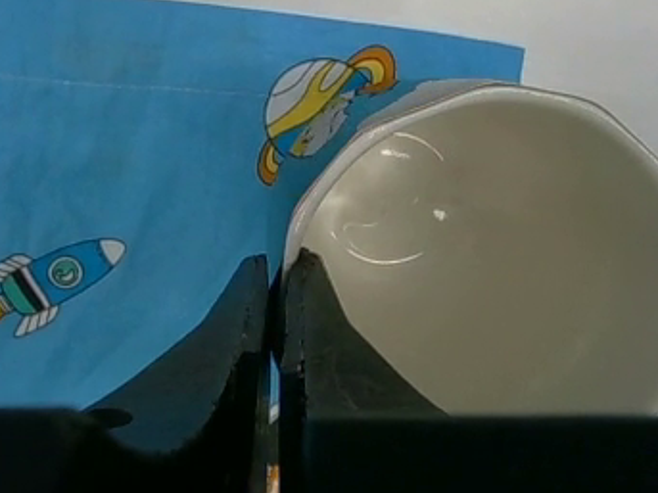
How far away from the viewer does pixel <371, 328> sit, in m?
Close to 0.210 m.
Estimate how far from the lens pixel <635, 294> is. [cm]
Approximately 18.0 cm.
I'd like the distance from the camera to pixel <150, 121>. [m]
Its depth is about 0.254 m.
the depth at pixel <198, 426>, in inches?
Its depth is about 2.6 in.
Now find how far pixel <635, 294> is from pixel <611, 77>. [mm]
That's roughly 123 mm.
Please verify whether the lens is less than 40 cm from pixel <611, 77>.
yes
